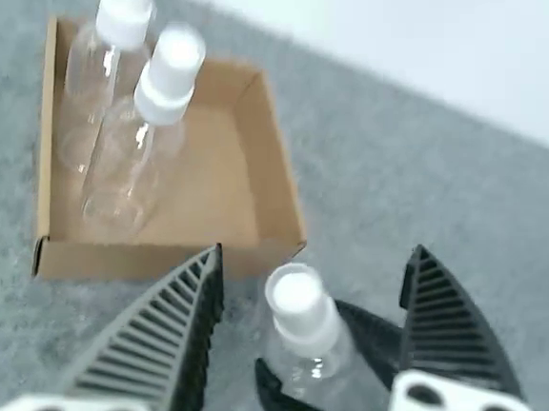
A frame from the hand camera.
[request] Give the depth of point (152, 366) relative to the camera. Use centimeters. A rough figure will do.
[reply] 9 cm.
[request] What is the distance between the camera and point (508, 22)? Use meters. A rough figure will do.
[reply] 0.55 m.
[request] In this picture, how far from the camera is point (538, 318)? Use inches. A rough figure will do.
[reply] 17 in.
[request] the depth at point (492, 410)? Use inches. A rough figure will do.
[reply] 3 in.
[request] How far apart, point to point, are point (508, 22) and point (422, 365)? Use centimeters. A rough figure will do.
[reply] 60 cm.
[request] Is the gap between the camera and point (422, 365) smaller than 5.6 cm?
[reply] No.
